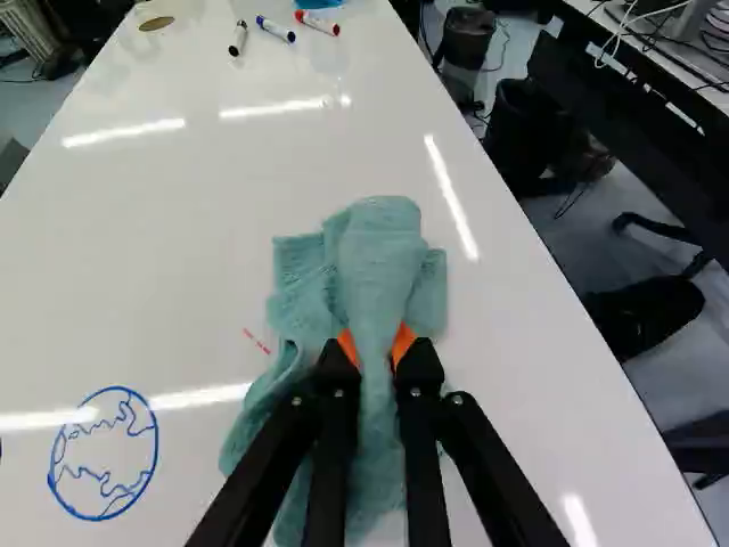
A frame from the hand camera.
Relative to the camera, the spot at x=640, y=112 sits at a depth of 506mm.
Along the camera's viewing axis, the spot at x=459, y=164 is 317mm out.
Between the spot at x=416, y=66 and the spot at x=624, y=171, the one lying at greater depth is the spot at x=624, y=171.
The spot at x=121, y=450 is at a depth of 183mm.
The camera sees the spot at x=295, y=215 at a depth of 284mm.
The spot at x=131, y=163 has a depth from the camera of 330mm.
